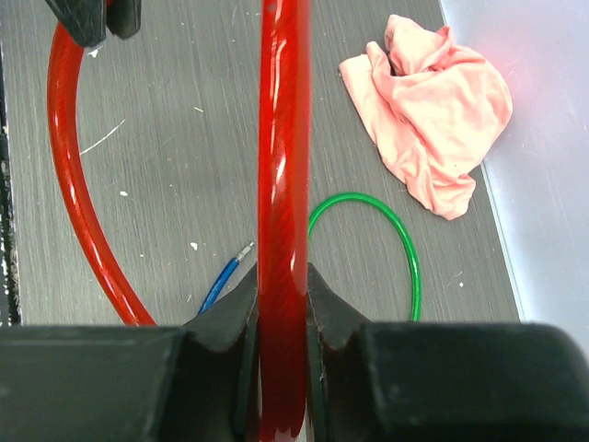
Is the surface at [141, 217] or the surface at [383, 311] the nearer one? surface at [141, 217]
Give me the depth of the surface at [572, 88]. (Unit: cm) 51.8
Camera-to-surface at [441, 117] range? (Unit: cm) 54.4
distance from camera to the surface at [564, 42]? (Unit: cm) 52.2
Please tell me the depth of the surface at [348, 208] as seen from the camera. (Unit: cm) 54.0
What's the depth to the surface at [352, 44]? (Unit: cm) 60.1
